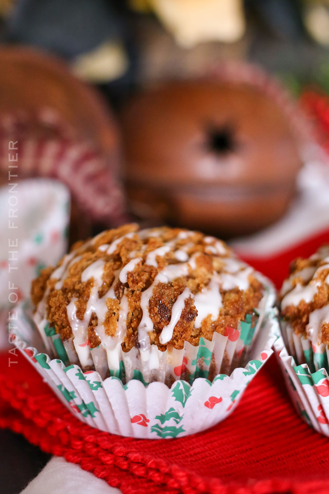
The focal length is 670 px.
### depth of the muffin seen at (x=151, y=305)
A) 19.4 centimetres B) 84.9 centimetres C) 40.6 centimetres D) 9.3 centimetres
A) 19.4 centimetres

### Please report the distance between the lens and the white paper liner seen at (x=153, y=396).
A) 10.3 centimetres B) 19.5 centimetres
B) 19.5 centimetres

